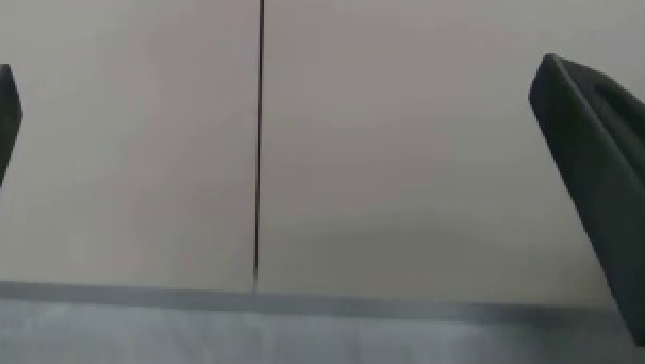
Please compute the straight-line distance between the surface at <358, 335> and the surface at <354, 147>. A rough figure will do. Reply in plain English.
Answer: 316 mm or so.
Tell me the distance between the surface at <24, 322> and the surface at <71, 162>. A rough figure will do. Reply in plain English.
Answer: Around 305 mm.
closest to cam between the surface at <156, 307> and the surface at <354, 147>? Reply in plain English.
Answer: The surface at <354, 147>, it seems.
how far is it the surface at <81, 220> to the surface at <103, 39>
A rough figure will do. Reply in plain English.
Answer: It's about 221 mm.
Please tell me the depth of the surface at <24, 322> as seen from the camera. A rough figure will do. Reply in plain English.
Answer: 803 mm, roughly.
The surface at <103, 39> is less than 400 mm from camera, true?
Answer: No
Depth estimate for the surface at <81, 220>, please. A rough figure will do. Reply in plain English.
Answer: The depth is 658 mm.
